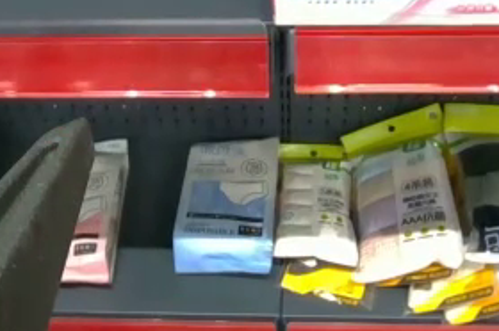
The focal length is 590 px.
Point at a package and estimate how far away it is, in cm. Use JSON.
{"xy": [223, 226], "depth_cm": 71.1}
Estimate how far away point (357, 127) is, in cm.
80.1
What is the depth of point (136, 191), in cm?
79.6
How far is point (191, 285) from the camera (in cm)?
71.5
